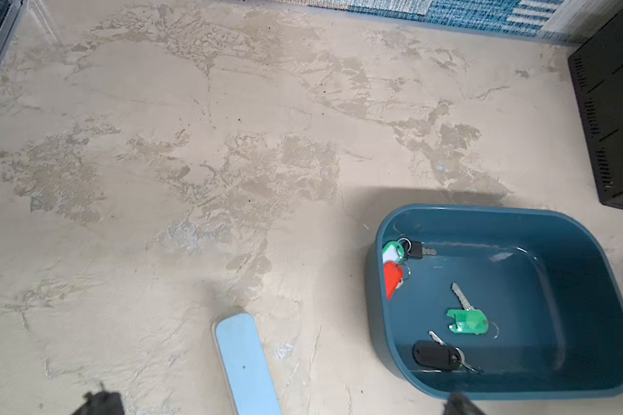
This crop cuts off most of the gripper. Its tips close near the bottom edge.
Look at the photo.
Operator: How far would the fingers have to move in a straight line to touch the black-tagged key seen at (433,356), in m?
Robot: Roughly 0.299 m.
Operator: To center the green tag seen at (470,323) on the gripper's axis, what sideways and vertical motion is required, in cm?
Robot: Right 20.0 cm, down 16.3 cm.
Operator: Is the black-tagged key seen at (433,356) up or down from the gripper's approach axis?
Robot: Down.
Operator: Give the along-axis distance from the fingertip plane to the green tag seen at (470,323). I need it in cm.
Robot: Roughly 20.7 cm.
